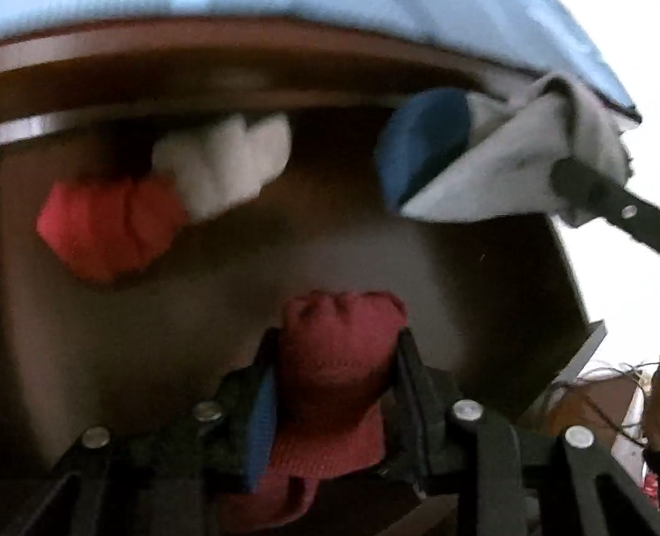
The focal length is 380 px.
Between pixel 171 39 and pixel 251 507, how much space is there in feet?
0.487

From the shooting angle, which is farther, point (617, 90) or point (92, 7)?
point (617, 90)

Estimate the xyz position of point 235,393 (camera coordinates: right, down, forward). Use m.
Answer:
(-0.024, 0.032, 0.090)

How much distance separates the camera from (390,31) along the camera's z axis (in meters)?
0.130

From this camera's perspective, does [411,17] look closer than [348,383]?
No

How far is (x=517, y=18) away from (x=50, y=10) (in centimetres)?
31.0

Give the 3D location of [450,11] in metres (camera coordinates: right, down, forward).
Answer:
(0.066, -0.139, 0.164)

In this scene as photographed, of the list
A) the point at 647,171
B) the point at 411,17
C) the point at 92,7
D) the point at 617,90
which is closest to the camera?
the point at 92,7

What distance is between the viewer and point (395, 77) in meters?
0.158

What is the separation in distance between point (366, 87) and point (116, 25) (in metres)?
0.117

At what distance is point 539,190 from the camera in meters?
0.132

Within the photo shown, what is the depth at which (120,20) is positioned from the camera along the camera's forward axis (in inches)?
3.12

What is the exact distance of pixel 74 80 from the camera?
0.291 feet

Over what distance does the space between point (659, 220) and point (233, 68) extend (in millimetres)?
155

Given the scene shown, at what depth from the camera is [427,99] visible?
0.138 metres

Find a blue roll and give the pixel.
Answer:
[423, 148]

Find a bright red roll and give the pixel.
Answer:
[106, 228]

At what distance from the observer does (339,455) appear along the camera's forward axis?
0.106 m

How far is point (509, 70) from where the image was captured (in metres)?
0.179

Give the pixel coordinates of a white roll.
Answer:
(224, 166)

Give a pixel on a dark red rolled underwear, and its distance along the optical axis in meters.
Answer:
(336,378), 0.101 meters
